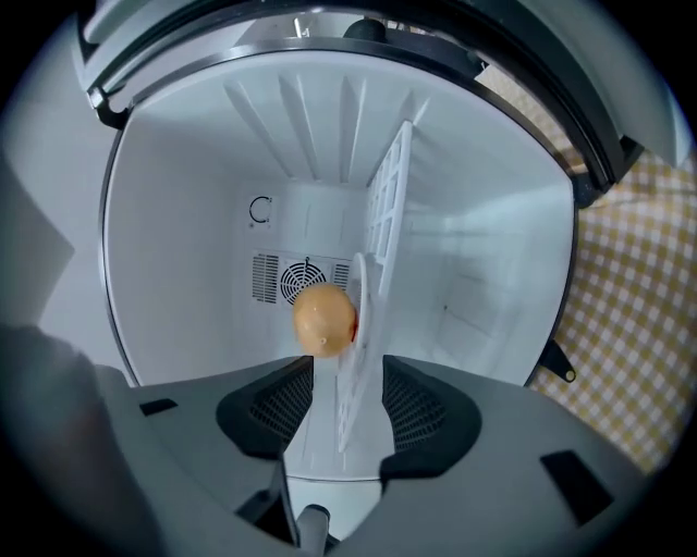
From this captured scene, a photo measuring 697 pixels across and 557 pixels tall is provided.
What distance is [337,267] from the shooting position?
0.28 metres

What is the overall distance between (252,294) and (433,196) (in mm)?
349

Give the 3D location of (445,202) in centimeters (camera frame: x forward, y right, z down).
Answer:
(22.8, 15.6, -11.7)

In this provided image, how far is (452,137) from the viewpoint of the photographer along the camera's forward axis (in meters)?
0.10

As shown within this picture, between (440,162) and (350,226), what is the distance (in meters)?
0.16

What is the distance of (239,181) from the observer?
0.726ft

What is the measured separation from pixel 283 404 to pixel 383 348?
0.907ft

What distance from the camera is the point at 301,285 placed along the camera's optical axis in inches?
10.83

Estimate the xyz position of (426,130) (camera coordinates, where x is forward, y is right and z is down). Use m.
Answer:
(0.095, 0.061, -0.114)

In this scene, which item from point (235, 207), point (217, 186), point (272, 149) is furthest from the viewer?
point (235, 207)

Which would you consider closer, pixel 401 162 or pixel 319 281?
pixel 401 162

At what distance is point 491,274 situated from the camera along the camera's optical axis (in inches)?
6.99

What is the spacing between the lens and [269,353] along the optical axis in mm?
304

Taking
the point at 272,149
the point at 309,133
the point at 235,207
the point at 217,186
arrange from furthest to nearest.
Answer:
1. the point at 235,207
2. the point at 217,186
3. the point at 272,149
4. the point at 309,133

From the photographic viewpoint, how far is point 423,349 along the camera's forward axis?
0.30 meters

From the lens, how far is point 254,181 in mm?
237

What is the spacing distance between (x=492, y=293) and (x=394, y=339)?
7.67 inches

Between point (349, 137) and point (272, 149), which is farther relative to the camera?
point (272, 149)

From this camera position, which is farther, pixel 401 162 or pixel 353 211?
pixel 353 211

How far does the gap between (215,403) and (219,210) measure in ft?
0.86

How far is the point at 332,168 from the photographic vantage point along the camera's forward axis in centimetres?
19.2

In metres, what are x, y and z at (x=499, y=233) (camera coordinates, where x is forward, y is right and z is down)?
(0.166, 0.196, -0.056)

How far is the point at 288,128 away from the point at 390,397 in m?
0.22
